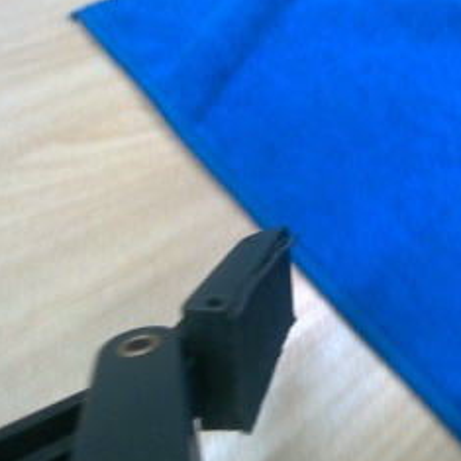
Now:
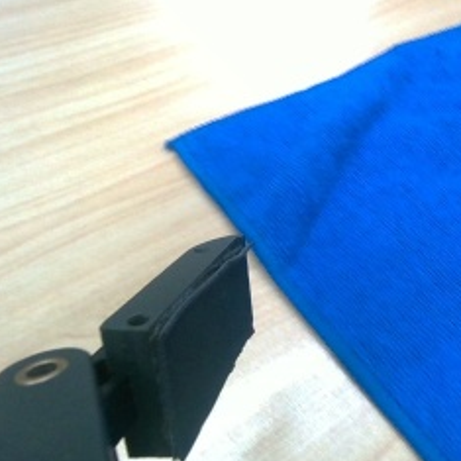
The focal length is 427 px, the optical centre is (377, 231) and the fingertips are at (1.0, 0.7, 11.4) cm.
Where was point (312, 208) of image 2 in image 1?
[225, 72]
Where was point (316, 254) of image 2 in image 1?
[227, 115]
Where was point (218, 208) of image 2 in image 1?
[126, 74]
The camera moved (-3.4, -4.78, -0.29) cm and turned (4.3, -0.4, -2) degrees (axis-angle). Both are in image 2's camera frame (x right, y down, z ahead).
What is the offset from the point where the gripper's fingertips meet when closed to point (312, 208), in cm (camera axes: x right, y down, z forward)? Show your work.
Match in image 1: (225, 72)
Lens distortion: small
With the camera's turn undone = (225, 72) rotated by (-4.3, 0.4, 2) degrees = (237, 103)
Parallax in y = 103 - 208 = -105 px
Pixels from centre = 103 - 231 = -128 px
Depth = (focal length · move down - pixels from centre · move ahead) / parallax = (427 · (-4.78) - (-128) · (-0.29)) / (-105) = (-2041.06 - 37.12) / (-105) = -2078.18 / (-105) = 19.8 cm
Right of the camera = (x - centre x) · depth / focal length = (312 - 377) · 19.8 / 427 = -3.0 cm
Down from the camera = (y - centre y) · depth / focal length = (208 - 231) · 19.8 / 427 = -1.1 cm
From the fingertips = (right, down, depth) - fingertips = (-3.0, -1.1, 19.8) - (1.0, 0.7, 11.4) = (-4.0, -1.8, 8.4) cm
Between the fingers? no
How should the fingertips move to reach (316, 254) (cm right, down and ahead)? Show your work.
Match in image 1: (227, 115)
Lens distortion: small
With the camera's turn undone = (227, 115) rotated by (-4.3, 0.4, 2) degrees = (236, 144)
Parallax in y = 144 - 254 = -110 px
Pixels from centre = 144 - 231 = -87 px
Depth = (focal length · move down - pixels from centre · move ahead) / parallax = (427 · (-4.78) - (-87) · (-0.29)) / (-110) = (-2041.06 - 25.23) / (-110) = -2066.29 / (-110) = 18.8 cm
Right of the camera = (x - centre x) · depth / focal length = (316 - 377) · 18.8 / 427 = -2.7 cm
Down from the camera = (y - centre y) · depth / focal length = (254 - 231) · 18.8 / 427 = 1.0 cm
From the fingertips = (right, down, depth) - fingertips = (-2.7, 1.0, 18.8) - (1.0, 0.7, 11.4) = (-3.7, 0.3, 7.4) cm
Between the fingers? no
